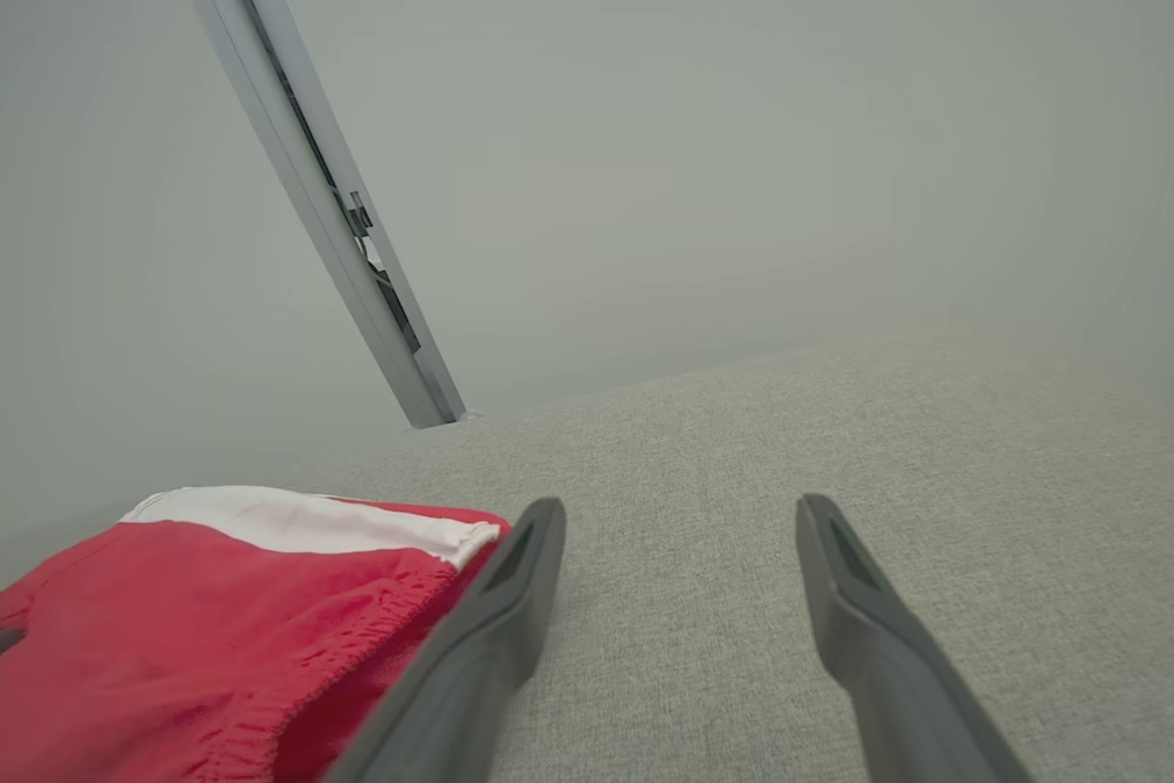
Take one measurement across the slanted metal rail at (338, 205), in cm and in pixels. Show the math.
Physical size ≈ 7.4 cm
Edges: (302, 222), (368, 192)
Size in the image = √((368 - 302)² + (222 - 192)²) = 72 px
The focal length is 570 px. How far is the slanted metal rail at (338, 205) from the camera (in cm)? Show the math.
Distance from the camera = focal length · physical size / size in the image = 570 · 7.4 / 72 = 58.6 cm
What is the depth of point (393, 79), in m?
0.512
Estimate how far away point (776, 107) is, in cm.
53.5
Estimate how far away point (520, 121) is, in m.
0.534
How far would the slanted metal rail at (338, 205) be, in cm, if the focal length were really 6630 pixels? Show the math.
Distance from the camera = focal length · physical size / size in the image = 6630 · 7.4 / 72 = 681.4 cm
